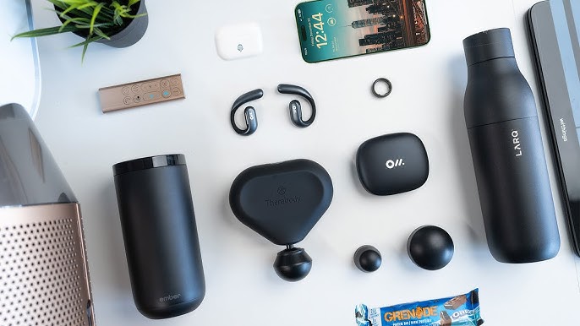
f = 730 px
**Grasp planning: width of the black water bottle at pixel (507, 153) in mm? Reply in plain English.**
I'd estimate 80 mm.

**the gold remote control at pixel (141, 93), width
In mm, please. Reply in plain English.**
30 mm

**larger object among the black water bottle at pixel (507, 153) and the black open-ear earbud at pixel (246, 112)? Reply in plain English.**
The black water bottle is the bigger object.

**Would a ruler show the black earbud charging case at pixel (392, 164) as wider than 40 mm?**
yep

**How long is it, the gold remote control at pixel (141, 93) in mm? Reply in plain English.**
around 103 mm

**How far is the gold remote control at pixel (141, 93) from me, looking through this camera in mm? Reply in plain English.**
898 mm.

**how long is the bottle cap at pixel (488, 46) actually, not in the image
In mm, please. Reply in plain English.**
55 mm, roughly.

